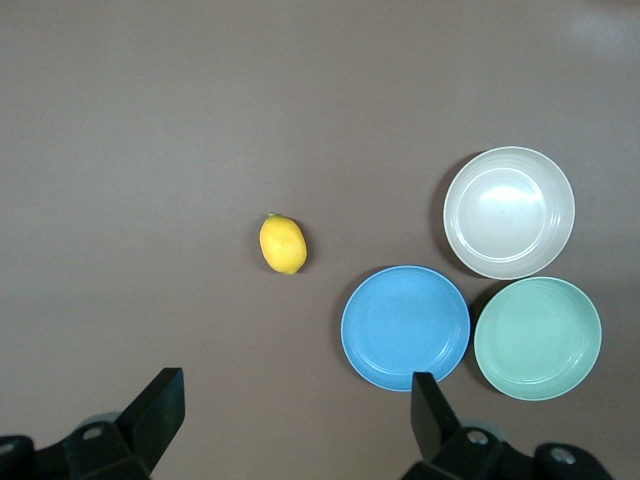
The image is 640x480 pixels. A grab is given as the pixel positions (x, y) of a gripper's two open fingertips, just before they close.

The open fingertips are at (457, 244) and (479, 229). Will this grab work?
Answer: No

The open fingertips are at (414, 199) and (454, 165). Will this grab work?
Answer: No

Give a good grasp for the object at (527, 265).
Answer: [[441, 241], [491, 211]]

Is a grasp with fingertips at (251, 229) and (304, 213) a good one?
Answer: No

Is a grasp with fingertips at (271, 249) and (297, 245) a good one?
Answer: No

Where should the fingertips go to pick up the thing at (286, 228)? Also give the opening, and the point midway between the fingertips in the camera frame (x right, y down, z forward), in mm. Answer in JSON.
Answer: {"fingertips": [[256, 249], [310, 236]], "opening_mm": 82, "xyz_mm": [-58, -2, 573]}

